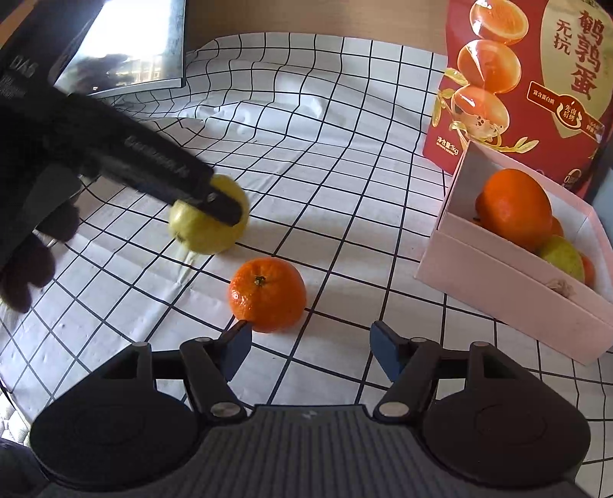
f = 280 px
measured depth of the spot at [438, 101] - 32.8 cm
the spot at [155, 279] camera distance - 21.1 cm
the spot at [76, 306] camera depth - 18.3 cm
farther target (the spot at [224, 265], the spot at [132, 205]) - The spot at [132, 205]
